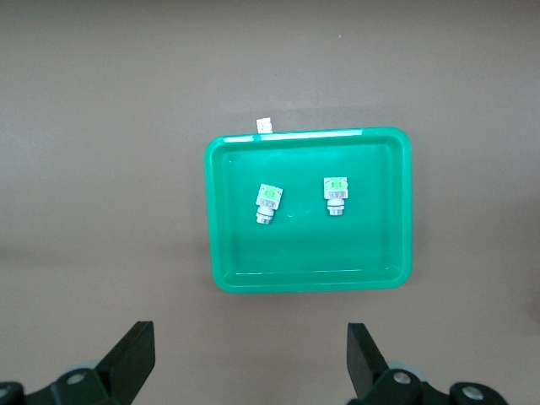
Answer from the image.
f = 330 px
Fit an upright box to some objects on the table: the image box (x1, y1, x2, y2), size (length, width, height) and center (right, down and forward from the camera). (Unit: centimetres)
green plastic tray: [205, 127, 413, 293], [32.7, 26.1, 3.2], [6.4, 1.6, 54.2] cm

